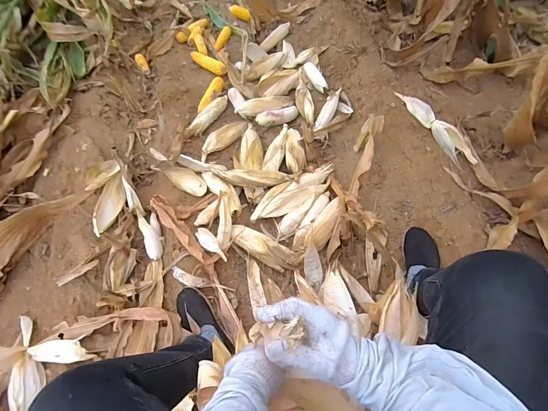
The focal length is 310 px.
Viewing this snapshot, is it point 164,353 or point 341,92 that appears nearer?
point 164,353

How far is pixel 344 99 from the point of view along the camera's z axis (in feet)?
4.098

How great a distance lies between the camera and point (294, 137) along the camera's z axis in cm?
113.4

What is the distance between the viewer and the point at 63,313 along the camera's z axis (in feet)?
3.045

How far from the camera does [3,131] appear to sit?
3.963 feet

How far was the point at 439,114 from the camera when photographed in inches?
45.43

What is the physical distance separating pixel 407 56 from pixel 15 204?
5.491 ft

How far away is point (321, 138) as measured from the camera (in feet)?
3.849

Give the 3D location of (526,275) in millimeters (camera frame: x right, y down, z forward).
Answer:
(331, 92, 404)

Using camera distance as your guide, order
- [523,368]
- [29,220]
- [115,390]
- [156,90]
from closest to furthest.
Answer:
[523,368]
[115,390]
[29,220]
[156,90]

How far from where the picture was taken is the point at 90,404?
1.376 ft

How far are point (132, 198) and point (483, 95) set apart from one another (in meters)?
1.410

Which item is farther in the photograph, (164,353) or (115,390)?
(164,353)

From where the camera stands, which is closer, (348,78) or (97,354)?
(97,354)

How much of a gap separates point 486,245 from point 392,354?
23.71 inches

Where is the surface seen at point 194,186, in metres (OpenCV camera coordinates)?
(-0.288, -0.068, 1.116)

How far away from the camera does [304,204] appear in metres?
1.001

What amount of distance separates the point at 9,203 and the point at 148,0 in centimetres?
148.0

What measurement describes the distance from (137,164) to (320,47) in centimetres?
96.8

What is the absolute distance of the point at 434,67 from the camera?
1.301 m

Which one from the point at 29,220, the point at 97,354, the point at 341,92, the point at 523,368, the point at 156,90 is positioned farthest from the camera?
the point at 156,90

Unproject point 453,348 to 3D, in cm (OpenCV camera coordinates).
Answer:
(24.0, 19.1, 41.5)

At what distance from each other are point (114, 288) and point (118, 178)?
1.331 ft
